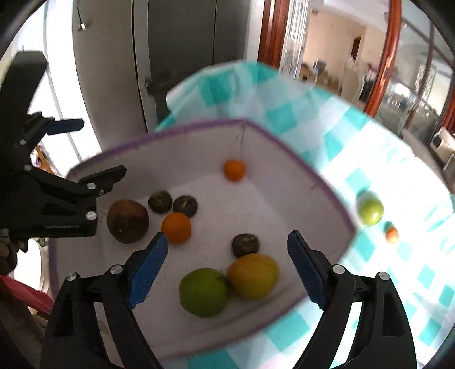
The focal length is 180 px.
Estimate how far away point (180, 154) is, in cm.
27.6
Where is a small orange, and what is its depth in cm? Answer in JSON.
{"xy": [176, 226], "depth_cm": 22.3}
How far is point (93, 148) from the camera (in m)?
0.89
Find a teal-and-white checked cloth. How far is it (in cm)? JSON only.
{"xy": [349, 149], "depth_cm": 33.5}
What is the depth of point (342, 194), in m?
0.34
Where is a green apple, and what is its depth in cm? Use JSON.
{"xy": [372, 208], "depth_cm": 26.7}
